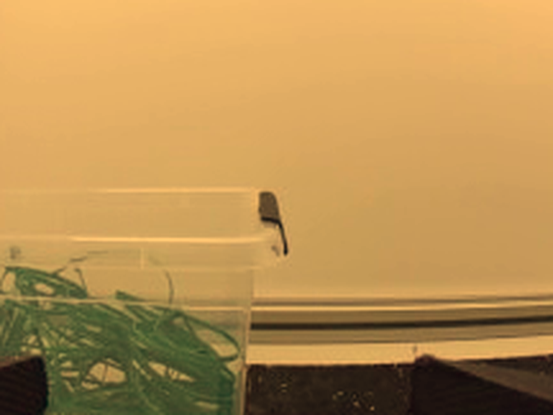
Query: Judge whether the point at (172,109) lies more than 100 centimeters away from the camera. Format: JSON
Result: {"result": false}
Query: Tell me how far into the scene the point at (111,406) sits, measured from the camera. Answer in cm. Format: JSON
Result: {"result_cm": 32.8}
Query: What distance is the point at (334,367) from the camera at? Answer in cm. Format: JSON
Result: {"result_cm": 51.4}
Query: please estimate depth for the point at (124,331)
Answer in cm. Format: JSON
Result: {"result_cm": 31.4}
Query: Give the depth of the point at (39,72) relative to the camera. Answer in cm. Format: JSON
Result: {"result_cm": 59.1}
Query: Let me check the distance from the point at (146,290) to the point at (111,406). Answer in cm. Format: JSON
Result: {"result_cm": 8.5}
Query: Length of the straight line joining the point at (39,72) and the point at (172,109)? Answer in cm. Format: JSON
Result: {"result_cm": 15.7}
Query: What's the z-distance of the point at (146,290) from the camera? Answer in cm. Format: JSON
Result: {"result_cm": 30.5}
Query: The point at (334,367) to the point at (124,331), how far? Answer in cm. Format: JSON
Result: {"result_cm": 25.5}
